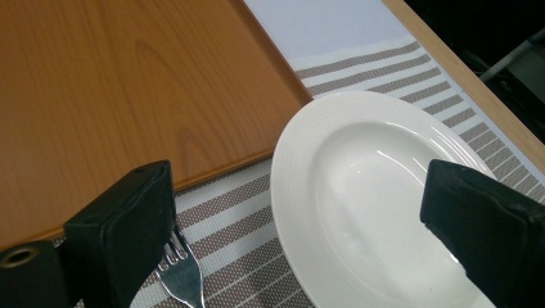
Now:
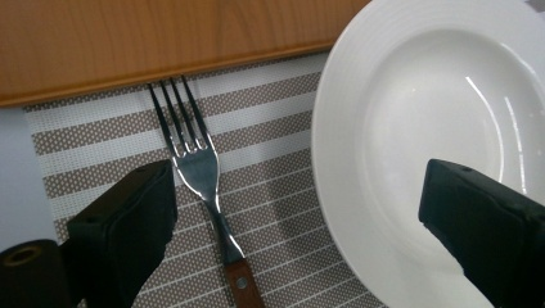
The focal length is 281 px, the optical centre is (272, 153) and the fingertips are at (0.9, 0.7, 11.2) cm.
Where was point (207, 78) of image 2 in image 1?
[180, 197]
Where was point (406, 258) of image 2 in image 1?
out of view
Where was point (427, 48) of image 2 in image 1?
[345, 139]
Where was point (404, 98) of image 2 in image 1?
[342, 178]
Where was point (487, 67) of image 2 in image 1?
[391, 141]
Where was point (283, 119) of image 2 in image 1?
[250, 217]
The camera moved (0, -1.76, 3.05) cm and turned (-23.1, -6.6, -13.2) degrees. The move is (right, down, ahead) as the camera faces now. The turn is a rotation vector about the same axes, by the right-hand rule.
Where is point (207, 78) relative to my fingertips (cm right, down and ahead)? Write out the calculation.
Match in image 1: (180, 197)
Lens distortion: small
Corrected for the turn = (180, 197) rotated by (23.1, 6.6, 13.2) degrees = (218, 64)
Parallax in y = 64 - 78 = -14 px
Pixels from centre = 64 - 153 = -89 px
Depth = (focal length * move down - pixels from centre * move ahead) / parallax = (281 * (-1.76) - (-89) * 3.05) / (-14) = (-494.56 - (-271.45)) / (-14) = -223.11 / (-14) = 15.9 cm
Right of the camera = (x - centre x) * depth / focal length = (207 - 272) * 15.9 / 281 = -3.7 cm
Down from the camera = (y - centre y) * depth / focal length = (78 - 153) * 15.9 / 281 = -4.2 cm
From the fingertips = (right, down, depth) - fingertips = (-3.7, -4.2, 15.9) - (0.9, 0.7, 11.2) = (-4.6, -4.9, 4.7) cm
Between the fingers? no
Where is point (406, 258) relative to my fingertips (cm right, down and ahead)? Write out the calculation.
Match in image 1: out of view, so can't triangulate
Depth by eye ~ 16.3 cm
Right of the camera ~ 7.9 cm
Down from the camera ~ 6.2 cm
From the fingertips = (right, down, depth) - fingertips = (7.9, 6.2, 16.3) - (0.9, 0.7, 11.2) = (7.0, 5.5, 5.1) cm
Between the fingers? no
